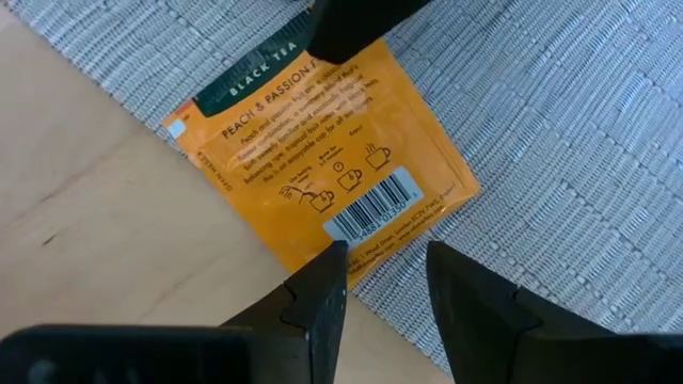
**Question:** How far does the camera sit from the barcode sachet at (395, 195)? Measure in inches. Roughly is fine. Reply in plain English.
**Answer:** Relative to the camera, the barcode sachet at (395, 195) sits at a depth of 4 in.

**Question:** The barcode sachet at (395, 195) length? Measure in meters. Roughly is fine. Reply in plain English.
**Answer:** Tip to tip, the barcode sachet at (395, 195) measures about 0.03 m.

